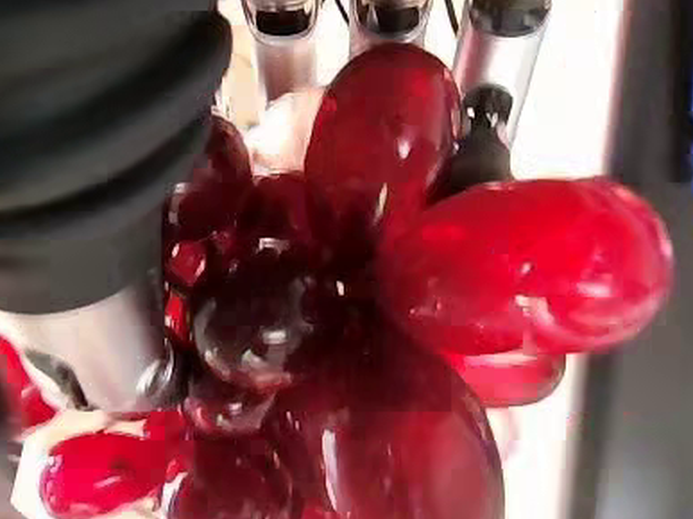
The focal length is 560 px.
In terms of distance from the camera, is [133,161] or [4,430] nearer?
[133,161]

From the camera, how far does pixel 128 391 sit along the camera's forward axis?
8.4 centimetres

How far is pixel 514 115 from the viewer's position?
0.436 ft

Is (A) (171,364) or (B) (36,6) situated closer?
(B) (36,6)

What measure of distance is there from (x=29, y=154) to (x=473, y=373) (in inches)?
2.58

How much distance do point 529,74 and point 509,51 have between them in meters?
0.013

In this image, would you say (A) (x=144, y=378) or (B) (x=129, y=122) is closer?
(B) (x=129, y=122)

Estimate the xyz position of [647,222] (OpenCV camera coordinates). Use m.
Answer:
(0.042, -0.005, 0.084)

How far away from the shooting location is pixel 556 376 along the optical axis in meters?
0.094

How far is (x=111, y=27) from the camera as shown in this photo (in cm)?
5.4

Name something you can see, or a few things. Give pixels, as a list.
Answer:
- grapes [355, 305]

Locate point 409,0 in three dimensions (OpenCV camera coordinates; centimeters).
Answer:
(1.2, -5.0, 11.5)

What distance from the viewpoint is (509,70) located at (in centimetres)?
12.0

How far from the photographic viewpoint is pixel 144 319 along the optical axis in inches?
3.07

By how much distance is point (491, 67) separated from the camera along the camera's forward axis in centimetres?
11.9

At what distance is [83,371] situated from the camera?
8.0 centimetres

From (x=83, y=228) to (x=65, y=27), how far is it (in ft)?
0.068

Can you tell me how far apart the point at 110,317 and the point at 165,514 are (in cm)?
3.8
